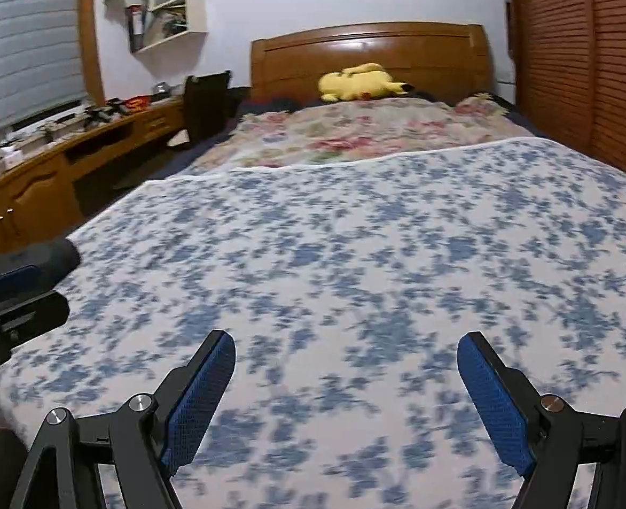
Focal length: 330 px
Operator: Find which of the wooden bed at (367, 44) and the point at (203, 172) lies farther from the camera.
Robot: wooden bed at (367, 44)
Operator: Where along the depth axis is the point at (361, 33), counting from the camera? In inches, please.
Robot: 68.7
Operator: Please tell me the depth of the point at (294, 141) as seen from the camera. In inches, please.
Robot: 38.5
